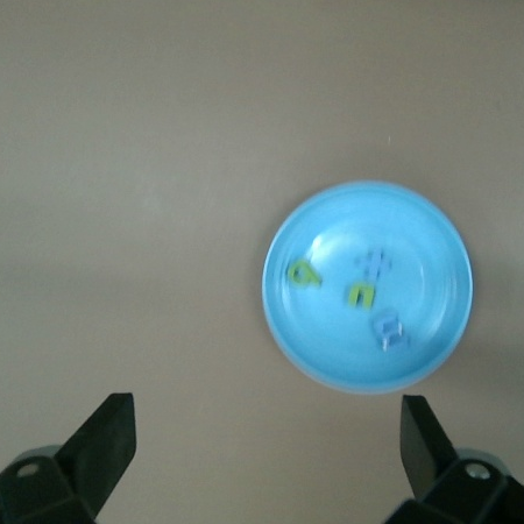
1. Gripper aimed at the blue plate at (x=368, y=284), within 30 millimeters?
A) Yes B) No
B
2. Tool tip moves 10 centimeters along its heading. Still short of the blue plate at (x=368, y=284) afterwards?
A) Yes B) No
A
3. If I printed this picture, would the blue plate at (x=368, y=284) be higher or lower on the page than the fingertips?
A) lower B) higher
B
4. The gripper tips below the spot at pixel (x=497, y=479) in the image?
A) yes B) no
B
